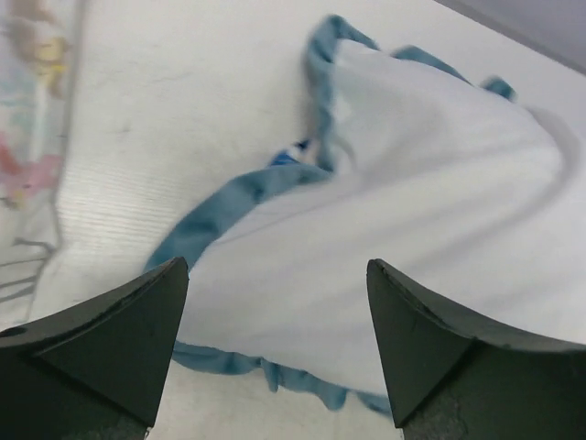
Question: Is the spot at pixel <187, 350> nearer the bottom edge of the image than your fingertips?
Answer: Yes.

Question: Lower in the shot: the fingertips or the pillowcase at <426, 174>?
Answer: In the shot, the fingertips appear lower than the pillowcase at <426, 174>.

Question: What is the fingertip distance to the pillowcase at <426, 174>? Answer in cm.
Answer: About 19.0cm straight-line.

